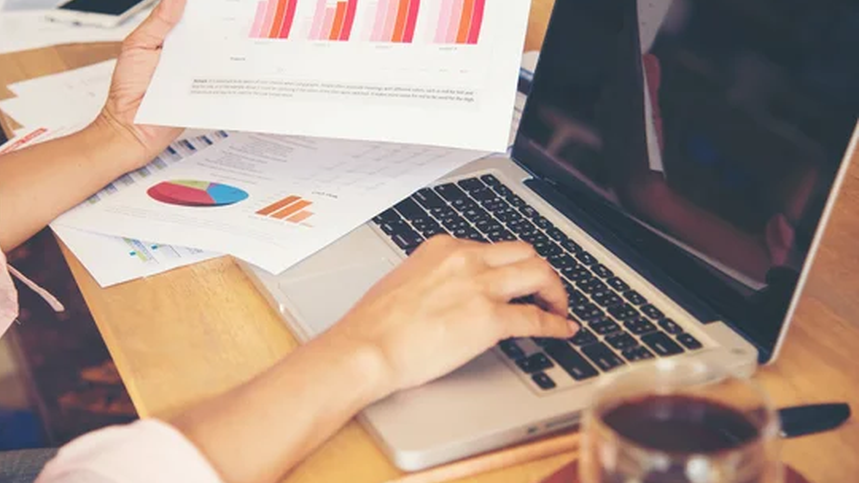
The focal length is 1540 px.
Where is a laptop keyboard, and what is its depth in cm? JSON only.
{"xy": [578, 270], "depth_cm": 89.3}
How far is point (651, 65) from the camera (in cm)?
89.2
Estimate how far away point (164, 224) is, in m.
0.972
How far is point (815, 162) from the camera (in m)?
0.793
